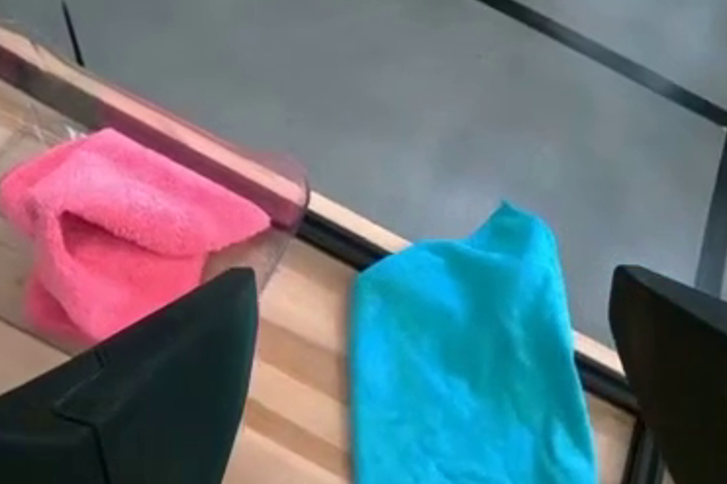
The pink towel located at column 124, row 216 is the target; the vertical direction the teal towel located at column 473, row 432 needs to travel in the image is up.
For the pink towel located at column 124, row 216 to get to the teal towel located at column 473, row 432, it must be dragged across the image to the right.
